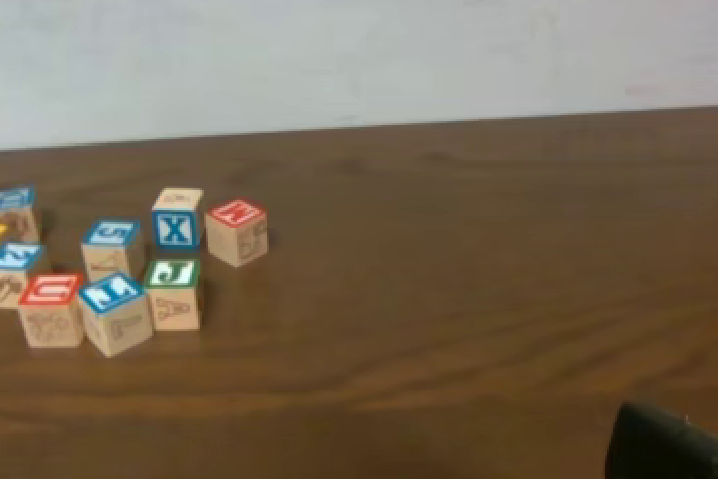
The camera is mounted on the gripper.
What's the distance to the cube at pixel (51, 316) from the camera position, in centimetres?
36.2

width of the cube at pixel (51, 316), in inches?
1.3

